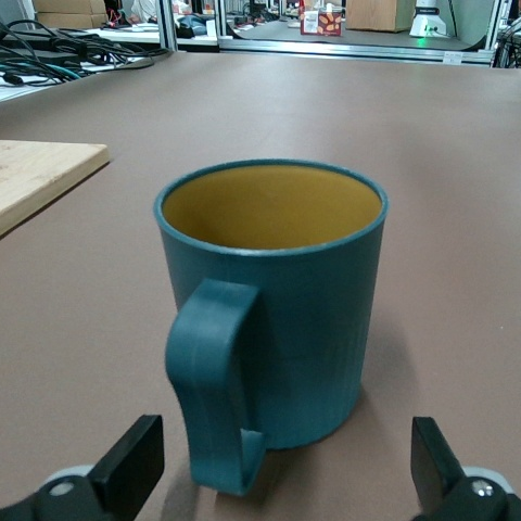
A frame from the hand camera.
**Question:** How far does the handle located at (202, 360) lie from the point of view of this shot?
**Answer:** 11 cm

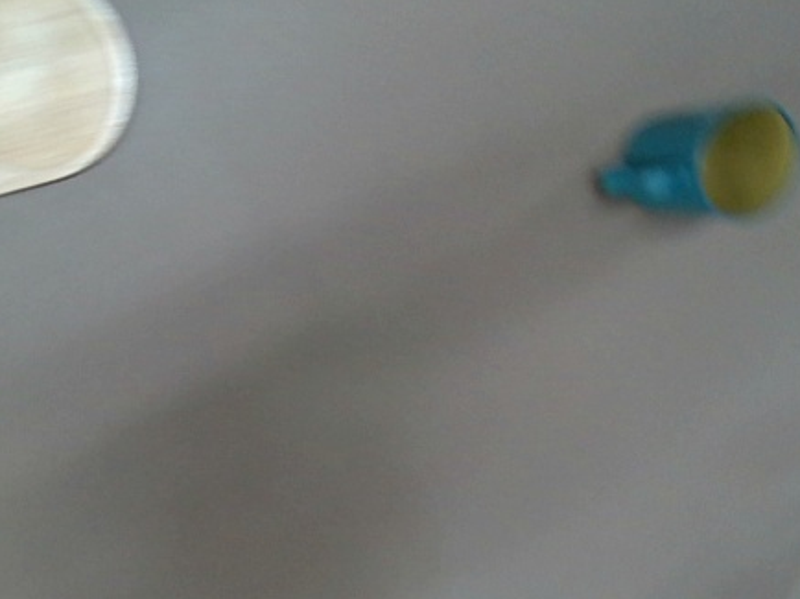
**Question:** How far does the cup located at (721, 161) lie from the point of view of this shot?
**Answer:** 53 cm

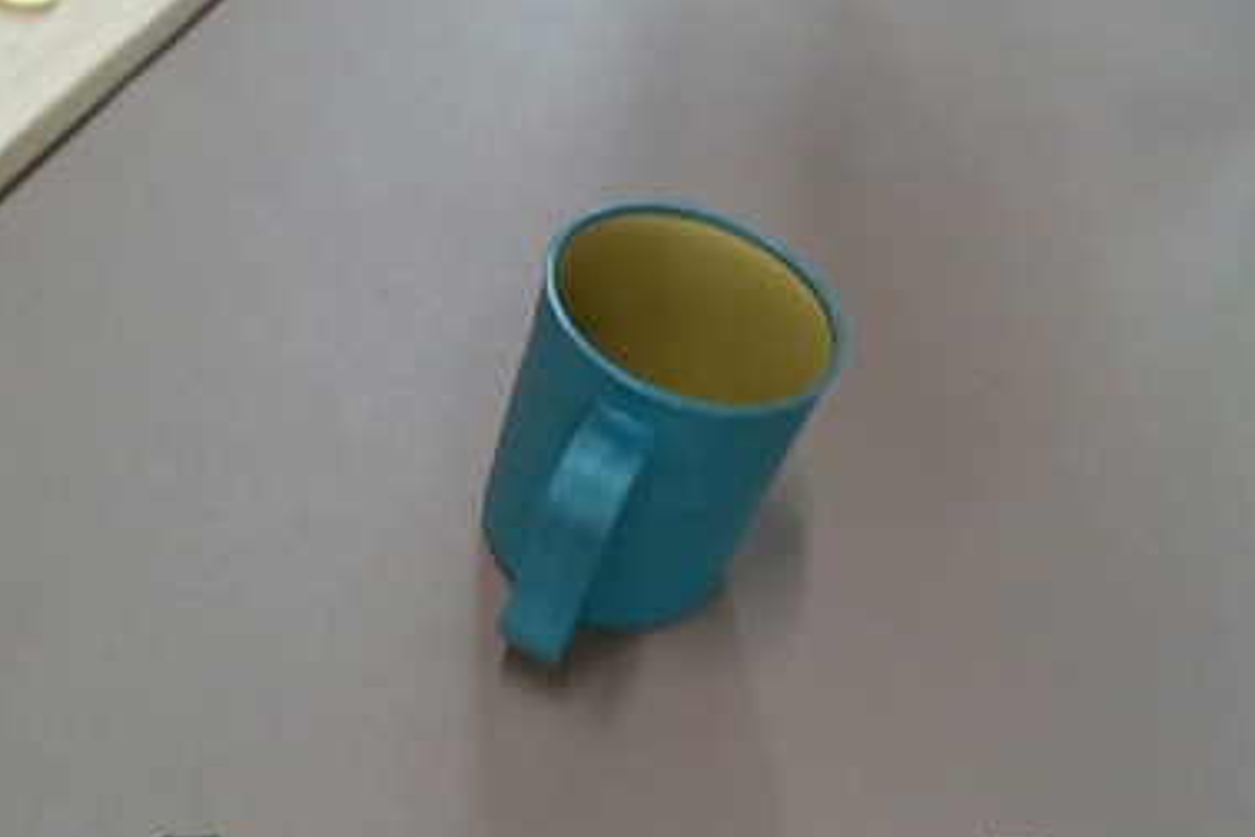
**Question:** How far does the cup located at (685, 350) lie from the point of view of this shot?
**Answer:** 38 cm

